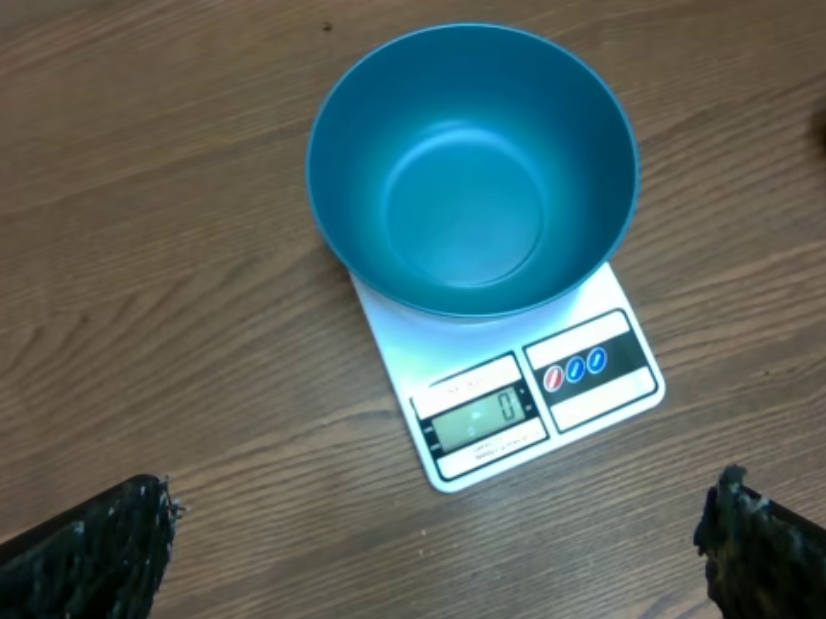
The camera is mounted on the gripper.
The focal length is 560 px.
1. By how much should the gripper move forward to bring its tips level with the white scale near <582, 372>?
In the pointing direction, the distance still to close between the jaws and the white scale near <582, 372> is 8.4 inches.
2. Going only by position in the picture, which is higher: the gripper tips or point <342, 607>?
The gripper tips are higher in the picture.
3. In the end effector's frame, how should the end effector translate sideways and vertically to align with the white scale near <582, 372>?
The alignment correction needed for the white scale near <582, 372> in gripper coordinates is 3.3 inches right and 4.2 inches down.
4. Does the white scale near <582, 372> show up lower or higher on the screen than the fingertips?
In the image, the white scale near <582, 372> appears higher than the fingertips.
